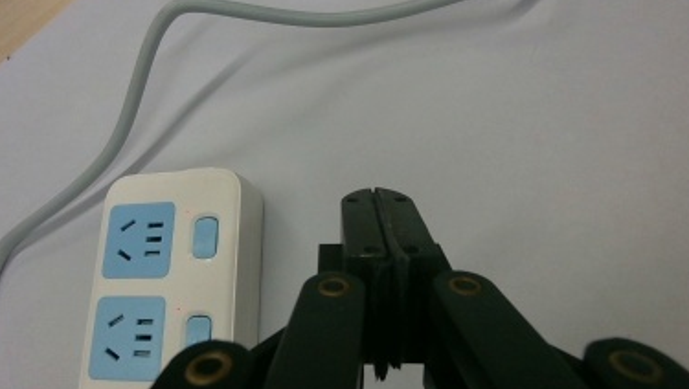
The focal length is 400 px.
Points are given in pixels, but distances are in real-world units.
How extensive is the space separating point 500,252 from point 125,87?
0.767ft

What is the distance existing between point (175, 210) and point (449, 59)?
0.155 metres

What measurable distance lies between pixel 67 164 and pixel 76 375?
12.0 centimetres

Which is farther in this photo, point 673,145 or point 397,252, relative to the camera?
point 673,145

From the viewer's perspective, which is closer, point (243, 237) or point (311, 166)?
point (243, 237)

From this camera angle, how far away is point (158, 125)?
0.756 feet

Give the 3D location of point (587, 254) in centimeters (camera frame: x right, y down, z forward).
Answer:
(10.4, 2.6, 17.1)

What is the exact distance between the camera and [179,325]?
16.5 centimetres

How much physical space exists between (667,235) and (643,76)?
2.98 inches

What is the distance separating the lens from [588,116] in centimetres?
18.6

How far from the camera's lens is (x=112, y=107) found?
0.242 metres

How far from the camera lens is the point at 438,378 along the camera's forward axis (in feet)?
0.234

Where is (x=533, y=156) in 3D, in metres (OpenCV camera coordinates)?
(0.088, -0.018, 0.186)

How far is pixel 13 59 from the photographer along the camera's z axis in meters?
0.270

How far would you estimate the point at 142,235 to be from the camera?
0.590ft

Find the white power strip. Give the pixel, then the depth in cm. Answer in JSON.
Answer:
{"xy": [168, 277], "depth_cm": 17.2}

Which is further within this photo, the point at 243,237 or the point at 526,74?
the point at 526,74

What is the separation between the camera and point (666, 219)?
0.555 ft
